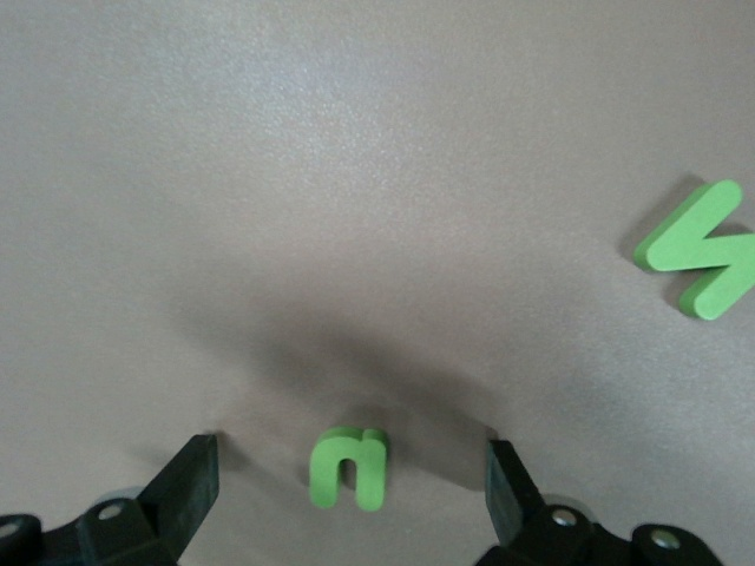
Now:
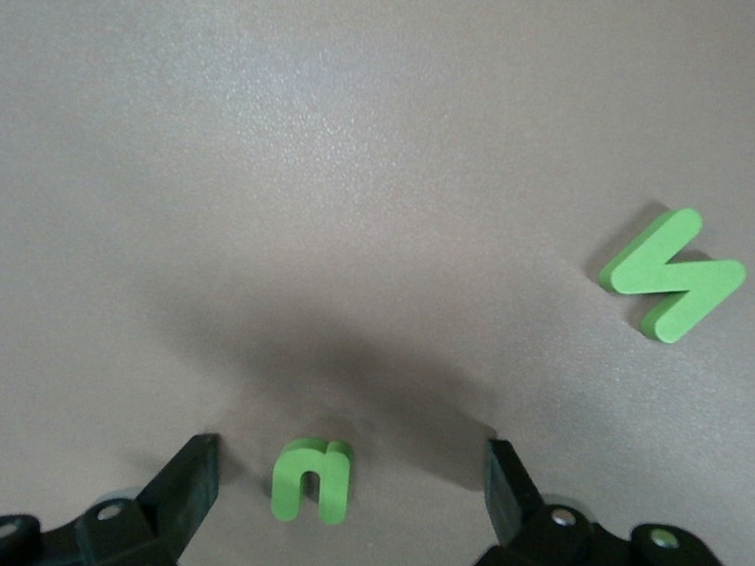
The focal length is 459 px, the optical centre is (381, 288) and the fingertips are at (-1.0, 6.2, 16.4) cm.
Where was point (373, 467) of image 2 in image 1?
[409, 454]
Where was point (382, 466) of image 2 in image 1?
[418, 452]
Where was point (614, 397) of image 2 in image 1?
[652, 378]
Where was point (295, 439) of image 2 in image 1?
[330, 428]
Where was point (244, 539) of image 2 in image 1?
[283, 527]
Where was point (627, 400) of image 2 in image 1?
[665, 380]
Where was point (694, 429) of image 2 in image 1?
[737, 408]
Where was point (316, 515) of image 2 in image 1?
[354, 502]
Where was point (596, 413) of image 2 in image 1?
[634, 393]
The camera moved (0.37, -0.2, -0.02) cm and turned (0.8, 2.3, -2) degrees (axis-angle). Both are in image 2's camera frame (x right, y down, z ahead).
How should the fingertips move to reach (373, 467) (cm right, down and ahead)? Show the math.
Same point in image 1: (409, 454)
Lens distortion: small
Without the rotation = (409, 454) rotated by (-0.8, -2.3, 2) degrees = (385, 462)
Shift in x = 385 − 373 = 12 px
Pixels from centre = 385 − 381 = 4 px
Depth = (focal length × move right − pixels from centre × move ahead) ÷ shift = (459 × 0.37 − 4 × (-0.02)) ÷ 12 = (169.83 − (-0.08)) ÷ 12 = 169.91 ÷ 12 = 14.2 cm
Right of the camera = (x − centre x) × depth ÷ focal length = (373 − 381) × 14.2 ÷ 459 = -0.2 cm
Down from the camera = (y − centre y) × depth ÷ focal length = (467 − 288) × 14.2 ÷ 459 = 5.5 cm
From the fingertips = (right, down, depth) − fingertips = (-0.2, 5.5, 14.2) − (-1.0, 6.2, 16.4) = (0.8, -0.7, -2.2) cm
Is that point where the fingertips would close? yes
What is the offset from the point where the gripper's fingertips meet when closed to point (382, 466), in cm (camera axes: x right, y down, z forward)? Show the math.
Same point in image 1: (418, 452)
Lens distortion: small
Without the rotation = (418, 452) rotated by (-0.8, -2.3, 2) degrees = (394, 460)
Shift in x = 394 − 382 = 12 px
Pixels from centre = 394 − 381 = 13 px
Depth = (focal length × move right − pixels from centre × move ahead) ÷ shift = (459 × 0.37 − 13 × (-0.02)) ÷ 12 = (169.83 − (-0.26)) ÷ 12 = 170.09 ÷ 12 = 14.2 cm
Right of the camera = (x − centre x) × depth ÷ focal length = (382 − 381) × 14.2 ÷ 459 = 0.0 cm
Down from the camera = (y − centre y) × depth ÷ focal length = (466 − 288) × 14.2 ÷ 459 = 5.5 cm
From the fingertips = (right, down, depth) − fingertips = (0.0, 5.5, 14.2) − (-1.0, 6.2, 16.4) = (1.0, -0.7, -2.2) cm
Is that point where the fingertips would close? yes
